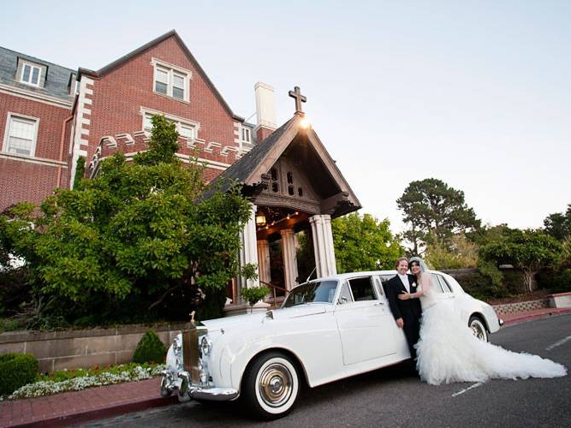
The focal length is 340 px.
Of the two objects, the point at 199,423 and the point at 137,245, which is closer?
the point at 199,423

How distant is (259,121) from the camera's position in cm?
2234

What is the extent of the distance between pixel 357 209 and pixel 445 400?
799cm

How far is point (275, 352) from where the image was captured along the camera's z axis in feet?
13.4

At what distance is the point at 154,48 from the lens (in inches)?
767

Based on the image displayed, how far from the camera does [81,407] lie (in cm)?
499

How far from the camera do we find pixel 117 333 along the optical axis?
760cm

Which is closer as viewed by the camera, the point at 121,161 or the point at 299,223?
the point at 121,161

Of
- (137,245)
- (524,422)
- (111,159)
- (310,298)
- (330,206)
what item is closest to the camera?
(524,422)

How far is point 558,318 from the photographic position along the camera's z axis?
1250cm

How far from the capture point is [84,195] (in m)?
7.39

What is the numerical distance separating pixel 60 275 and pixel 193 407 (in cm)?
361

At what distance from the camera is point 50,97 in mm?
18508

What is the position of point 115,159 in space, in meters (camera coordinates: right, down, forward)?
(-4.11, -1.32, 8.46)

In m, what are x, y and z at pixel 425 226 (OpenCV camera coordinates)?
(20.39, 1.81, 49.54)

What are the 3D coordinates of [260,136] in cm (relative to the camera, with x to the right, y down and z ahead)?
(-158, -494, 2202)

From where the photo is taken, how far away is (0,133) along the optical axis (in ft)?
54.9

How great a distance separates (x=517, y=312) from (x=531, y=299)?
1685 millimetres

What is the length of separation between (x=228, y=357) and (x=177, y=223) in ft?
13.4

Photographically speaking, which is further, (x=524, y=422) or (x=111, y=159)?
(x=111, y=159)

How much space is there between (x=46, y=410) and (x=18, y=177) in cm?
1500

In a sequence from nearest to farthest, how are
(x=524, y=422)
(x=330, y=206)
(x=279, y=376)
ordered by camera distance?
(x=524, y=422)
(x=279, y=376)
(x=330, y=206)

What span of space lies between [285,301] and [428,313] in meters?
2.30
